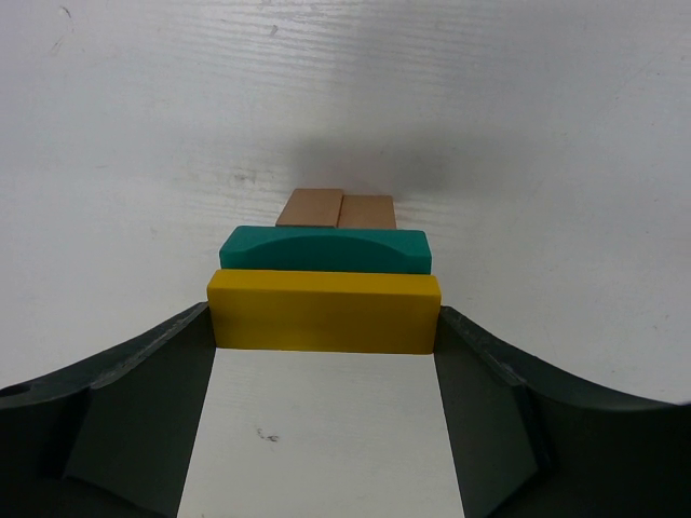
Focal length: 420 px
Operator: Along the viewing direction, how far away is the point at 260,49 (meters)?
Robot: 0.184 m
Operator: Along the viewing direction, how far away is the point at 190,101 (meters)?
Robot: 0.196 m
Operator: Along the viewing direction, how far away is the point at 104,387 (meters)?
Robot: 0.078 m
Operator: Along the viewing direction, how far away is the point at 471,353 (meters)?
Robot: 0.104 m
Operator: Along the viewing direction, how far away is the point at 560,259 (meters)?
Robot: 0.220 m
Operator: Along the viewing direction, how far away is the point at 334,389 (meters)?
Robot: 0.271 m
